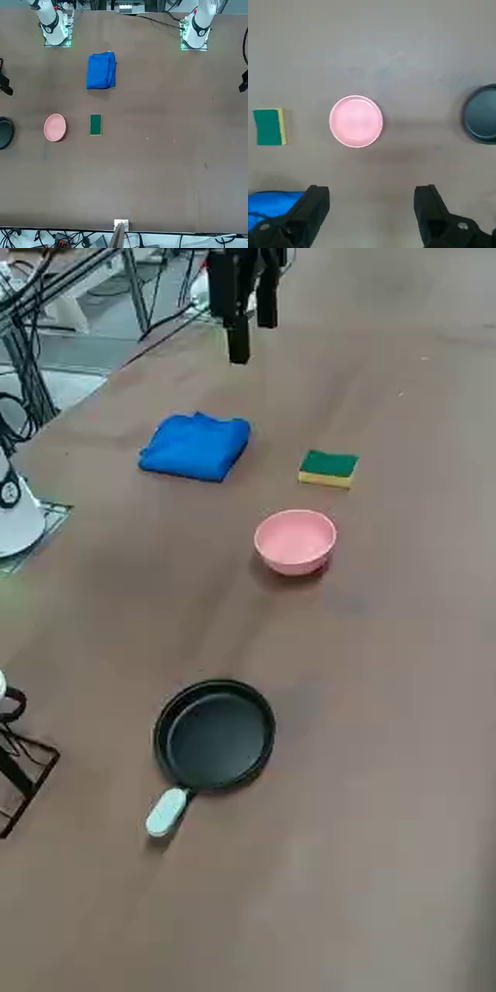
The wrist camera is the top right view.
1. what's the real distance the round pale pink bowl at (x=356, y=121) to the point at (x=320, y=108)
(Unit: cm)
10.8
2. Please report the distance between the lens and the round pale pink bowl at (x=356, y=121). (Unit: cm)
54.9
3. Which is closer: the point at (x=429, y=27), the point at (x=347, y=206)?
point at (x=429, y=27)
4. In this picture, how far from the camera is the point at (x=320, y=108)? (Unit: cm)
56.7
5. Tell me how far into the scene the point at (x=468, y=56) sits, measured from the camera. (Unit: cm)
51.2
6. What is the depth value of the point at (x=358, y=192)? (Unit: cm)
60.4
